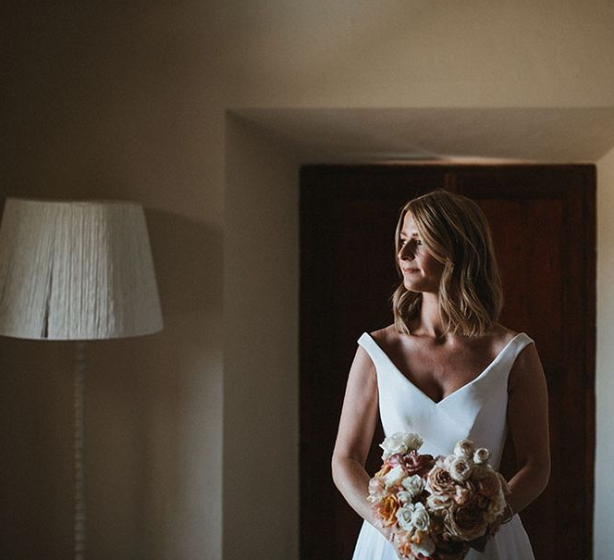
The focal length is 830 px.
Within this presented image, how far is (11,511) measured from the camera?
2809 mm

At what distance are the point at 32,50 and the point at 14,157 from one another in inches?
14.1

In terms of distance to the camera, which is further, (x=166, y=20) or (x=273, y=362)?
(x=273, y=362)

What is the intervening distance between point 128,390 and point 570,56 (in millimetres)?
1802

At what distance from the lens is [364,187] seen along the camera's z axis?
348 centimetres

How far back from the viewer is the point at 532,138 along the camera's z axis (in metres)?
3.02

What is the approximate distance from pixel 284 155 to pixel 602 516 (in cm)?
194

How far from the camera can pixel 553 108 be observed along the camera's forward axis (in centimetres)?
264

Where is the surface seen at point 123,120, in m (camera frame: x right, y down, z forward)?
(-0.61, -0.52, 2.72)

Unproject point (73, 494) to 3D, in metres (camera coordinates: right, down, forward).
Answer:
(-0.79, 0.72, 2.80)

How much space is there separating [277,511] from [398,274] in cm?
107

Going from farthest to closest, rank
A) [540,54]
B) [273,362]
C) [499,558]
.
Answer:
1. [273,362]
2. [540,54]
3. [499,558]

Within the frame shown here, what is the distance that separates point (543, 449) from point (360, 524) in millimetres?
1686

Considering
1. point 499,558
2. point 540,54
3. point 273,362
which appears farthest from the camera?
point 273,362

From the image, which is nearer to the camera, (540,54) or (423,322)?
(423,322)

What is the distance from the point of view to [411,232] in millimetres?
2027

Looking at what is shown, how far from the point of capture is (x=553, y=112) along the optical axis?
267 centimetres

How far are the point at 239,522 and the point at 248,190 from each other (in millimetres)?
1174

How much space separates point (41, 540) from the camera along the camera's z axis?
9.20ft

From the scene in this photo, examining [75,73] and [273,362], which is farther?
[273,362]

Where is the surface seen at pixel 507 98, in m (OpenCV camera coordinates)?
(0.64, -0.58, 2.64)

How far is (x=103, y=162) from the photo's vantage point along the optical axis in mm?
2728

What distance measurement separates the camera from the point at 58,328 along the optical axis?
2291 mm
